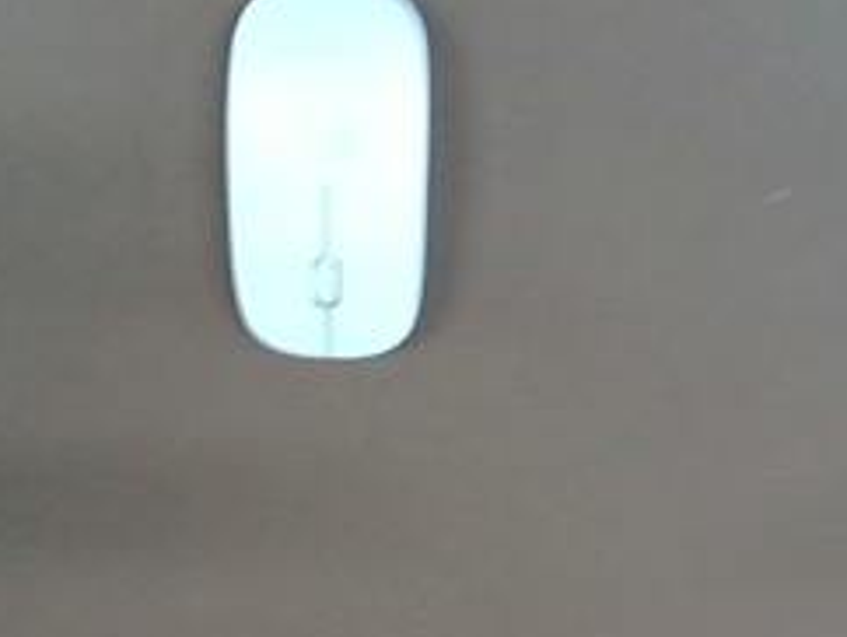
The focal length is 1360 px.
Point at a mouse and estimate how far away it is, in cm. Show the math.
Location: (330, 117)
Edges: (229, 166), (428, 166)
Span in pixels = 428 - 229 = 199 px
Physical span ≈ 5.8 cm
Distance = focal length · physical span / span in pixels = 1360 · 5.8 / 199 = 39.6 cm
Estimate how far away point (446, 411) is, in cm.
43.7
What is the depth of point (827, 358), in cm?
42.9
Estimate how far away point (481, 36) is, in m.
0.397
